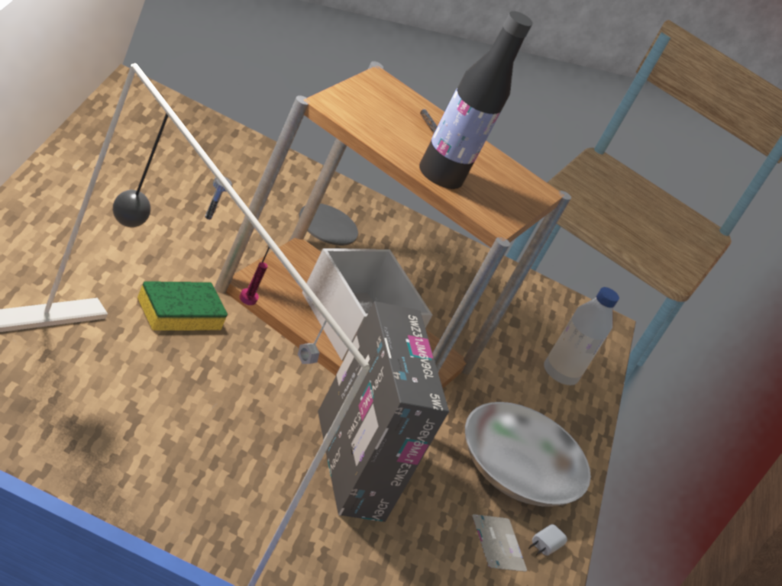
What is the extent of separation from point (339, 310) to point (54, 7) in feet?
1.754

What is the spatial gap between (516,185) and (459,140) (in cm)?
14.8

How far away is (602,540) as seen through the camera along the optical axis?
3.565 meters

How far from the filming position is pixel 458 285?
2.358 metres

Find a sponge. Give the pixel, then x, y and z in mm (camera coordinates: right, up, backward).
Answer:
(182, 306), at (-269, -17, -2010)

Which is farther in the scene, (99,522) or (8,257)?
(8,257)

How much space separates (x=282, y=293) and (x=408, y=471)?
400mm

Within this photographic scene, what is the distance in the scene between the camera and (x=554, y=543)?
6.433 feet

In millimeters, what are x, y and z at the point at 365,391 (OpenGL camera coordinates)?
(-31, -117, -1867)

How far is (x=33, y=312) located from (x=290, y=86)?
275.6 centimetres

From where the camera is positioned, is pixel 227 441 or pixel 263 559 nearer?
pixel 263 559

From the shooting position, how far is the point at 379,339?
1.856m

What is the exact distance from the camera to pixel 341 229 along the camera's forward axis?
2.342 meters

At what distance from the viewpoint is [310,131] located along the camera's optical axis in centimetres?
444.1

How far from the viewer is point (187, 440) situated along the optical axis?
1.868 metres

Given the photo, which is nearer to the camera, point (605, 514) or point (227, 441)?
point (227, 441)

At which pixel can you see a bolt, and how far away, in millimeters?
(215, 198), 1641 millimeters

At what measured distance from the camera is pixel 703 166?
5.294 meters

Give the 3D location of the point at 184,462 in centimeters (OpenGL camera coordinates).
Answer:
(-24.3, -19.9, -183.8)
